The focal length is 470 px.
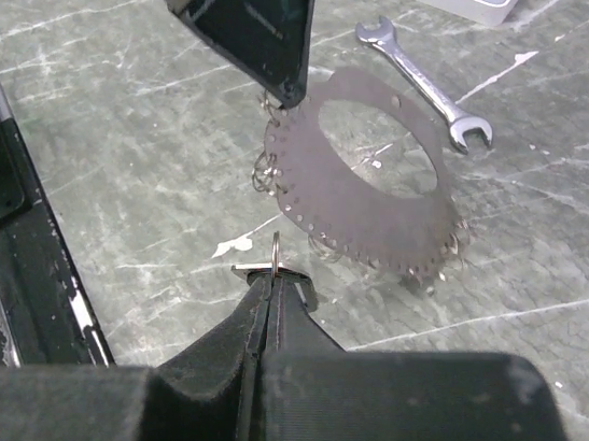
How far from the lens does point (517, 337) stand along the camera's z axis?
1.018 ft

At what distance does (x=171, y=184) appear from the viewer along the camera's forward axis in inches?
15.98

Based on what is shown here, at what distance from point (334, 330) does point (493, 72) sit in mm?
261

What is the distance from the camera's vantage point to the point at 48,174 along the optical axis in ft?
1.42

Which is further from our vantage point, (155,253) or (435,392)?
(155,253)

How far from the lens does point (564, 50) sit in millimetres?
402

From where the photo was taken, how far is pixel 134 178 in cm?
41.6

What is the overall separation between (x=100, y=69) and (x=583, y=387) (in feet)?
1.64

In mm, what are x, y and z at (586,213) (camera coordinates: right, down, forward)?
(213, -5, 339)

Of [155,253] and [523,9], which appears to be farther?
[523,9]

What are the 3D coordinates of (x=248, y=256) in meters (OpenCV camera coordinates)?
(-0.037, 0.028, 0.366)

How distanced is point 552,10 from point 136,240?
1.379 ft

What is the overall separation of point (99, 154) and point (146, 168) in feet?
0.18

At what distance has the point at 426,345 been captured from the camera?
317 millimetres

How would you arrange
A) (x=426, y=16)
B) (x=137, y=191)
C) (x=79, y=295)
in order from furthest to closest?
(x=426, y=16) → (x=137, y=191) → (x=79, y=295)

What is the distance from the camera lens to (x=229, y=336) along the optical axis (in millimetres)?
93

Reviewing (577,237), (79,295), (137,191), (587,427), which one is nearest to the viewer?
(587,427)

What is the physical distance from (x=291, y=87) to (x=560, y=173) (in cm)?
23.4

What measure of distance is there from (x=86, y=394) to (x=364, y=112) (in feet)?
1.30

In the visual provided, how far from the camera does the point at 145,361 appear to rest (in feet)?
1.13

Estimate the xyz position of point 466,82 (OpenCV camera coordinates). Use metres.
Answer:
(0.148, -0.119, 0.403)

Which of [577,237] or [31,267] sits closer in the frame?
[577,237]

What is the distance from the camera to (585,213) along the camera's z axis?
33.9 centimetres
